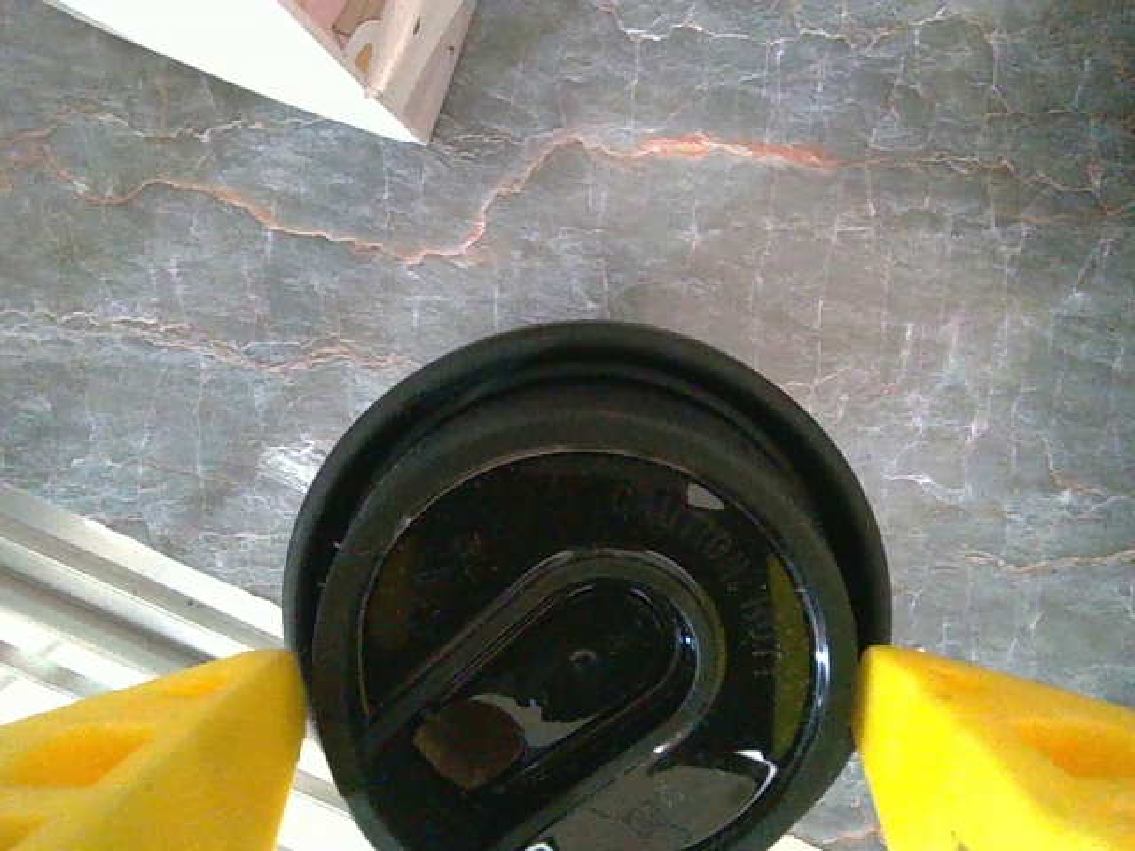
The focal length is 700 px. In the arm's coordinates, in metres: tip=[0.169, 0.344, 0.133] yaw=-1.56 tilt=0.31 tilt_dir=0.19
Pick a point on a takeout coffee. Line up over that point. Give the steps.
Takeout coffee: pixel (586, 621)
Going straight down, the gripper lands at: (577, 680)
Gap right in the image ≈ 0.001 m
Gap up in the image ≈ 0.010 m
Image right, in the arm's axes = (cos(yaw), sin(yaw)) = (cos(-1.56), sin(-1.56)) = (0.011, -1.000)
Image up, in the arm's axes = (-sin(yaw), cos(yaw)) = (1.000, 0.011)
Move = gap right × image right + gap up × image up = 0.001 × (0.011, -1.000) + 0.010 × (1.000, 0.011) = (0.010, -0.001) m
Goal = tip + move = (0.169, 0.344) + (0.010, -0.001) = (0.179, 0.343) m
Length of the move = √(0.010² + (-0.001)²) = 0.010 m
Lined up already (within 0.02 m)? 0.010 < 0.02, so yes
